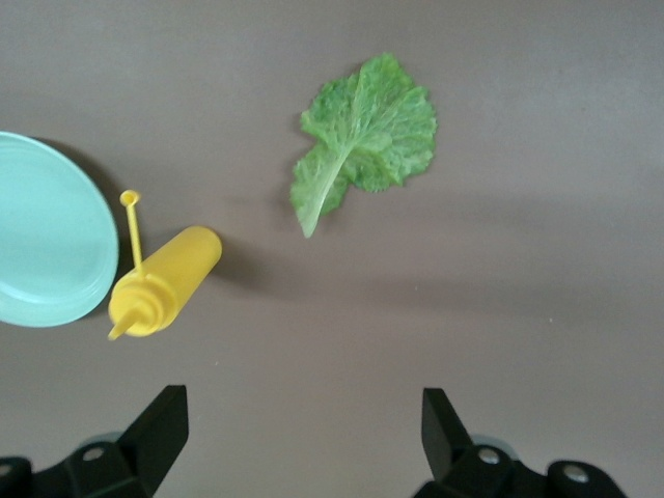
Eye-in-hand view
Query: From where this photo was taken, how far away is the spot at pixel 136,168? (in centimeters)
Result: about 39.5 cm
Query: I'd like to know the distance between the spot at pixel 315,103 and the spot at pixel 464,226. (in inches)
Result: about 7.5 in
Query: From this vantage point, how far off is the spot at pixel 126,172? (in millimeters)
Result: about 396 mm
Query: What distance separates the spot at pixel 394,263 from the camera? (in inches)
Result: about 16.6 in
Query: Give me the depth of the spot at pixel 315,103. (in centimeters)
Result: about 37.2 cm
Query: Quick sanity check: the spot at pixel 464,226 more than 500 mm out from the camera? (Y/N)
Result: N
